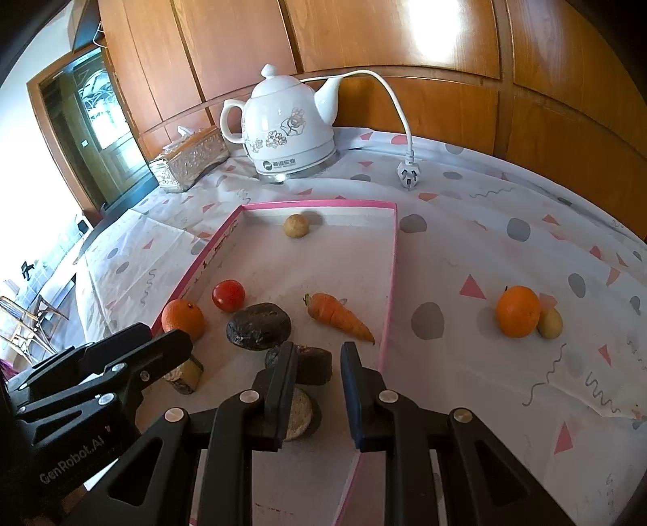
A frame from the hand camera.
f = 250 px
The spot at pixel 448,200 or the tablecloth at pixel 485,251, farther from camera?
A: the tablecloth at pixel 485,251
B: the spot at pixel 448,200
B
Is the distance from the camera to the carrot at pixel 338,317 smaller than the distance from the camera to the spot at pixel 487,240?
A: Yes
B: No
A
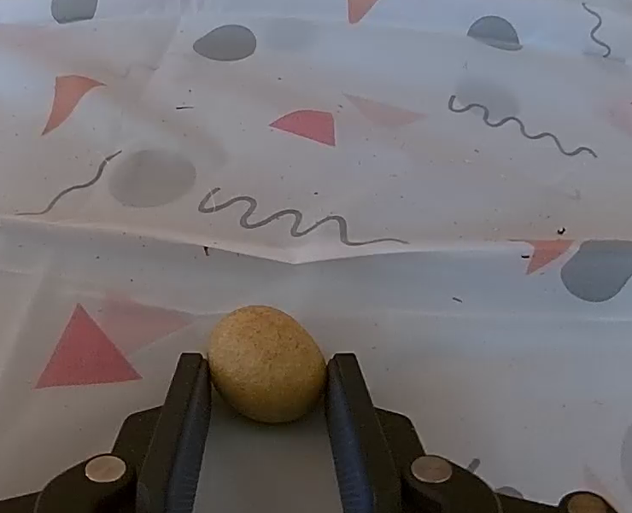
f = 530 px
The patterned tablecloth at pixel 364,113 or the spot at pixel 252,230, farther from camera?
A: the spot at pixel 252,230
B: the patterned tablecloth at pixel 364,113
B
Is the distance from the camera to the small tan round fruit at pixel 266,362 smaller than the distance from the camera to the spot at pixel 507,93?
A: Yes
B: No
A
